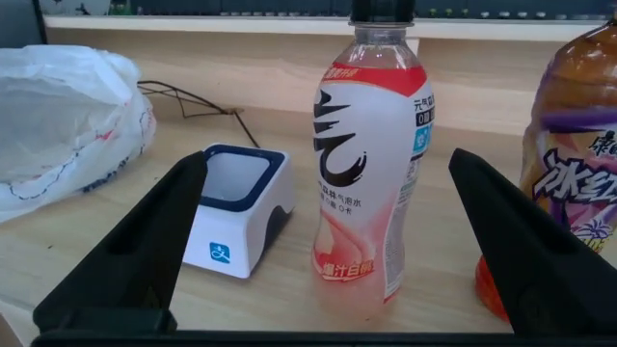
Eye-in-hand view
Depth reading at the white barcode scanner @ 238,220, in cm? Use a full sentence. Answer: In this image, the depth of the white barcode scanner @ 238,220 is roughly 23.4 cm.
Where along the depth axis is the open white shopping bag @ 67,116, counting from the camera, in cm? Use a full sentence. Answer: The depth of the open white shopping bag @ 67,116 is 51.7 cm.
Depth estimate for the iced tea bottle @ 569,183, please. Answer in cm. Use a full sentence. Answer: From where the picture was taken, the iced tea bottle @ 569,183 is about 16.9 cm away.
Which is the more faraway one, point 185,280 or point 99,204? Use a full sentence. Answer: Of point 185,280 and point 99,204, the one farther from the camera is point 99,204.
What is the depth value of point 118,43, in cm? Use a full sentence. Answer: Looking through the camera, point 118,43 is about 68.3 cm away.
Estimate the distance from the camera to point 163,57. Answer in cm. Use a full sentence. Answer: The camera's distance to point 163,57 comes out to 66.8 cm.
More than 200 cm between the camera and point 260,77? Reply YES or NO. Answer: NO.
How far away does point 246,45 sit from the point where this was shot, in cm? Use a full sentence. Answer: Point 246,45 appears at a camera distance of 60.0 cm.
